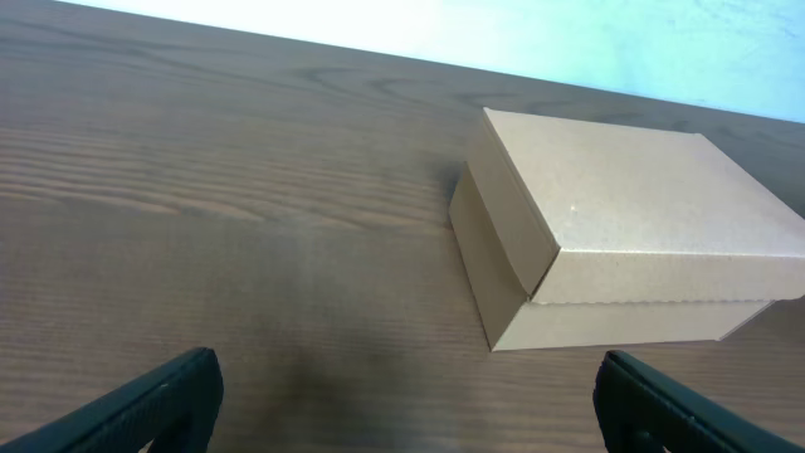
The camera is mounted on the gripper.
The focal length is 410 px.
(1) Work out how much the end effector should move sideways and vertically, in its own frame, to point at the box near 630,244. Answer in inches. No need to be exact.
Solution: Right 4 inches / down 1 inch.
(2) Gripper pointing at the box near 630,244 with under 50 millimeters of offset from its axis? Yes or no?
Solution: No.
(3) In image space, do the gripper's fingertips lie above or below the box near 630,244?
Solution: The gripper's fingertips appear below the box near 630,244 in the image.
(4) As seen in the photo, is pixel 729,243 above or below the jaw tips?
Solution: In the photo, pixel 729,243 is above the jaw tips.
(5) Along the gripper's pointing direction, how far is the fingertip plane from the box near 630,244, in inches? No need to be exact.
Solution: 4 inches.
